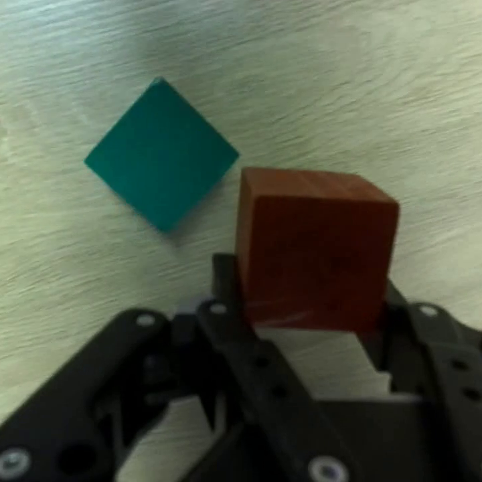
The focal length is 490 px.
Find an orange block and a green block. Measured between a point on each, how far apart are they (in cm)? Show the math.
Orange block: at (316, 216), depth ≈ 13.4 cm
Green block: at (161, 158), depth ≈ 21.9 cm
Offset in the image plane ≈ 5.7 cm
Depth offset = 21.9 - 13.4 = 8.5 cm
Distance = √(offset in the image plane² + depth offset²) = √(5.7² + 8.5²) = 10.2 cm
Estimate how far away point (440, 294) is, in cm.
32.4
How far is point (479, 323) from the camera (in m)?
0.336
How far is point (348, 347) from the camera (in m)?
0.323
